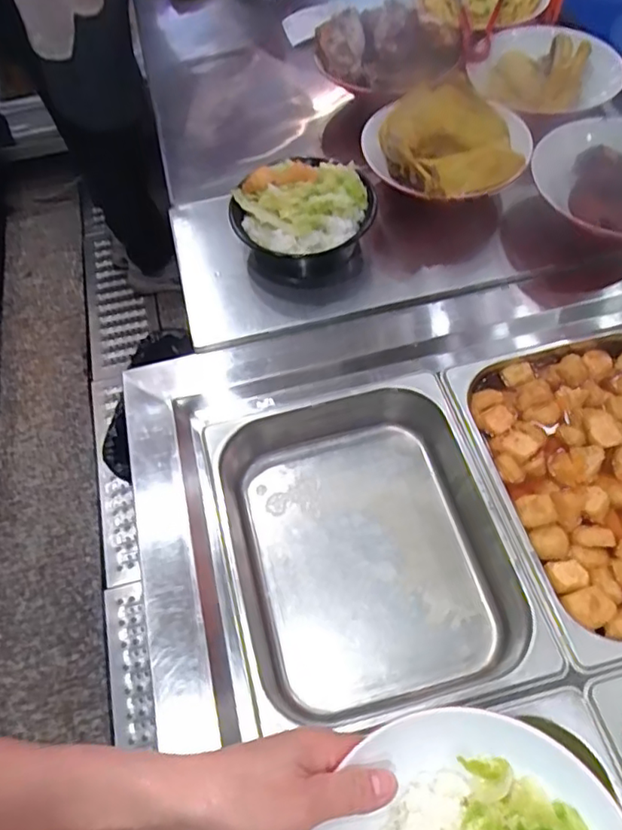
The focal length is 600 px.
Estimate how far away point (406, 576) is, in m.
0.548
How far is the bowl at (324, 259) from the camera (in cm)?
69.6
